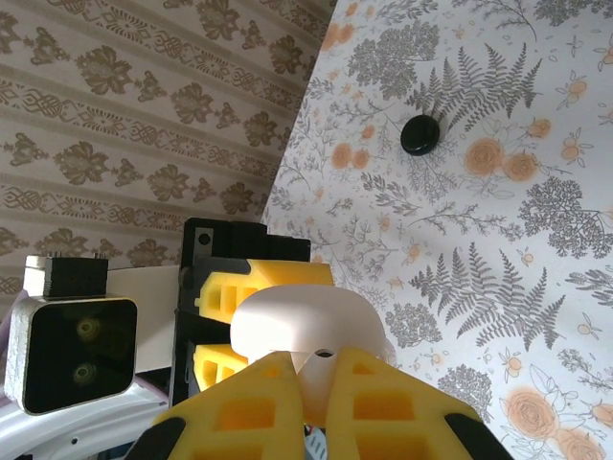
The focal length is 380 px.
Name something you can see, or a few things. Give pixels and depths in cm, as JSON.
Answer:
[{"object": "black round earbud", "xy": [420, 134], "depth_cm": 44.0}]

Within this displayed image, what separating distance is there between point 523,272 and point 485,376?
0.109 metres

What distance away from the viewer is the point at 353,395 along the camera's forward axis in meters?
0.070

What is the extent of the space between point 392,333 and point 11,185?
0.561 meters

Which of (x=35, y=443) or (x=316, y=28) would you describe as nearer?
(x=35, y=443)

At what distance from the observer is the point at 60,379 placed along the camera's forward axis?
0.141 meters

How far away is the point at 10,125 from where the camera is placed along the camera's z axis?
50.0 centimetres

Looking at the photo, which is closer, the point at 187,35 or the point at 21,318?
the point at 21,318

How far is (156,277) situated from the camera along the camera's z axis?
0.189 meters

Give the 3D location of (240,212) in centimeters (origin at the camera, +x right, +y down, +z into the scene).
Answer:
(-13.9, -3.5, 75.9)

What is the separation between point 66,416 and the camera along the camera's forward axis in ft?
1.072

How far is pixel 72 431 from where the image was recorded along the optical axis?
1.171 ft

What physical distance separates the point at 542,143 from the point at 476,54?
13.7 cm

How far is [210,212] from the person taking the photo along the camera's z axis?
721 millimetres

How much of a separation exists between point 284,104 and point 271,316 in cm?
67.7

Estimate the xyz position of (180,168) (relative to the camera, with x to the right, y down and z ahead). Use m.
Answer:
(-0.226, -0.108, 0.656)

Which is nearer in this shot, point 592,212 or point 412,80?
point 592,212

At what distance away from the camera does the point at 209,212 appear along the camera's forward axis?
720mm
